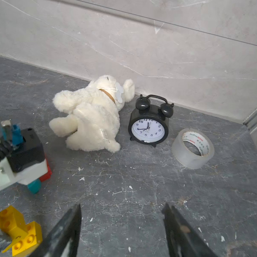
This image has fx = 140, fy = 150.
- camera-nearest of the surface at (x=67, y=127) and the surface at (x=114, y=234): The surface at (x=114, y=234).
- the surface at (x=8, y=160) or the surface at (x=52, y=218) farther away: The surface at (x=52, y=218).
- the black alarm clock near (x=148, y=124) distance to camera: 13.8 inches.
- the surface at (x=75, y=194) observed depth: 11.7 inches.
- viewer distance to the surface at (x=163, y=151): 16.0 inches.
